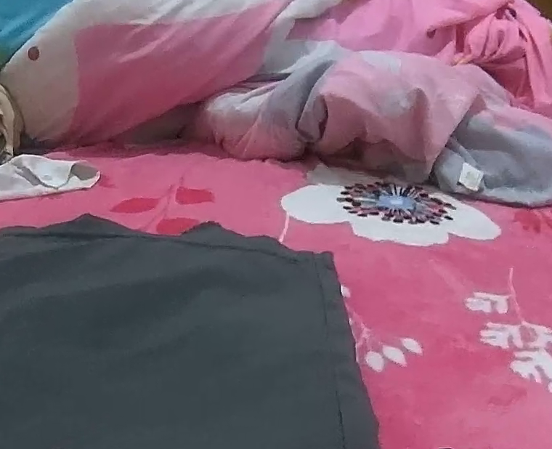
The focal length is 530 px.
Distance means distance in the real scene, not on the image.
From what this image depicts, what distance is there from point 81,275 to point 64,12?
51.8 centimetres

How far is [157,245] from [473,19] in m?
0.826

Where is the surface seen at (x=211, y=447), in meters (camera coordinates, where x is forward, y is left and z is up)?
(0.198, 0.025, -0.086)

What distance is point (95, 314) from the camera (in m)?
0.285

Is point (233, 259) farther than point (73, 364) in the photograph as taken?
Yes

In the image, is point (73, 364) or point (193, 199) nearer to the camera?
point (73, 364)

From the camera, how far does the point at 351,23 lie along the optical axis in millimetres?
795

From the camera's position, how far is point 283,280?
13.49 inches

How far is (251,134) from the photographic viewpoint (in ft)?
2.320

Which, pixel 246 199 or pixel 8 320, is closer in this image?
pixel 8 320

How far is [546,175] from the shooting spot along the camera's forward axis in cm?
65.3

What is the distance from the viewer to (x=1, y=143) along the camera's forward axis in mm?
710

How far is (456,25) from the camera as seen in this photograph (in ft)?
2.923

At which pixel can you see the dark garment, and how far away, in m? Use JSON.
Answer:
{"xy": [128, 365], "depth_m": 0.256}

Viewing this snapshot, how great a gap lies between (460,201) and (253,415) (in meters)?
0.473

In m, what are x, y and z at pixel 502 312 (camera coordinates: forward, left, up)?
(0.371, -0.167, -0.059)

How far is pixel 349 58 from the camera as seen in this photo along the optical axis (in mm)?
627

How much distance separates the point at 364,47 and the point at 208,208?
39.8 cm
